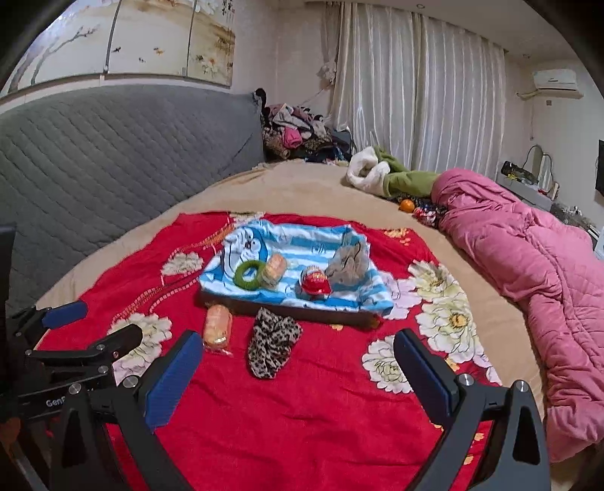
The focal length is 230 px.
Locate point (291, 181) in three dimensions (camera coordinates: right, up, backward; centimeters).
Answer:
(-4.0, 42.3, -114.5)

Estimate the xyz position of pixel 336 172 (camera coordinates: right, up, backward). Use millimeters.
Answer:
(244, 599, -1430)

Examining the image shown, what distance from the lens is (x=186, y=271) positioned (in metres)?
0.46

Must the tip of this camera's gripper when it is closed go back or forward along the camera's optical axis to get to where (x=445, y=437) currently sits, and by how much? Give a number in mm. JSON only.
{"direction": "back", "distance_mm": 87}

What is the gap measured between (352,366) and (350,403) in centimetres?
5.8

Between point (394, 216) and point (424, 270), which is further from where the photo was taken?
point (394, 216)

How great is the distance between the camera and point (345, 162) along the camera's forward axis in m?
1.88

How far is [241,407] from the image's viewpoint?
0.23 metres

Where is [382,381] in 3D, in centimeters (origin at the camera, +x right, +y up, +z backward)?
(11.3, -16.1, -27.5)

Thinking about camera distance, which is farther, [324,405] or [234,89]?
[234,89]

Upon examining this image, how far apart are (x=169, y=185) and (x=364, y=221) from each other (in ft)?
2.68

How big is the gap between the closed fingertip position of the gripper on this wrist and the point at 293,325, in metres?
0.21

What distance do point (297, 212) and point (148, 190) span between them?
60.4 cm

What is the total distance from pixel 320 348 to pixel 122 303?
39.0cm

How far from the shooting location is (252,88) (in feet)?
5.66

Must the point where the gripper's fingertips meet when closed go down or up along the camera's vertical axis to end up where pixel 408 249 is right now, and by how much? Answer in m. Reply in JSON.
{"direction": "up", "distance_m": 0.073}

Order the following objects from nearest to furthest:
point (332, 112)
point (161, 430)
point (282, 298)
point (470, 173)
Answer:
point (161, 430)
point (282, 298)
point (470, 173)
point (332, 112)

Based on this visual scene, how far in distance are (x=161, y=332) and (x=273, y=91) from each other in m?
2.78

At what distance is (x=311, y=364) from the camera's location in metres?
0.30

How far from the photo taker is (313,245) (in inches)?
21.91

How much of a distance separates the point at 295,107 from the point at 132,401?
7.878 feet

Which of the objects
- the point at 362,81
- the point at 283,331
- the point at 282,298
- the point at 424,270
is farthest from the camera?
the point at 362,81

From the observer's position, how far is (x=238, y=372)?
0.28 m

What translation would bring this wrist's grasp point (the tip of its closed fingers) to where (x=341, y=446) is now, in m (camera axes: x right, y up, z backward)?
(0.046, -0.171, -0.071)

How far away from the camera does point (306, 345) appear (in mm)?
329

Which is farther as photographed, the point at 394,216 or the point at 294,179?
the point at 294,179

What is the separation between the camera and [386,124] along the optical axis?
2.10 metres
